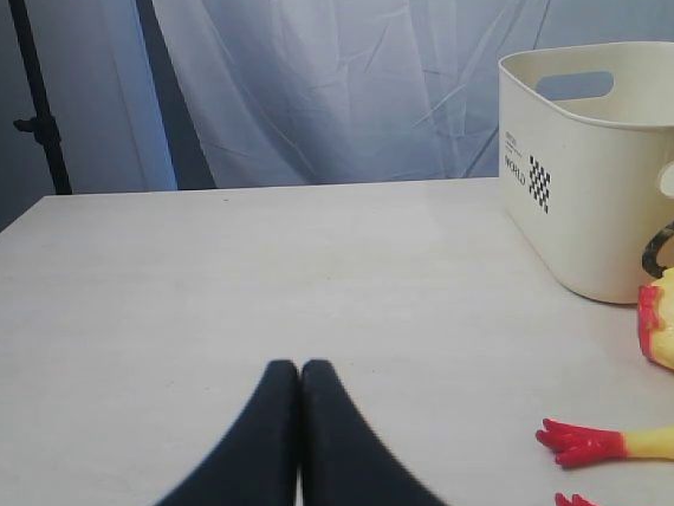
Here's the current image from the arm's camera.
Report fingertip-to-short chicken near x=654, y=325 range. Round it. Roughly 0.35 m.
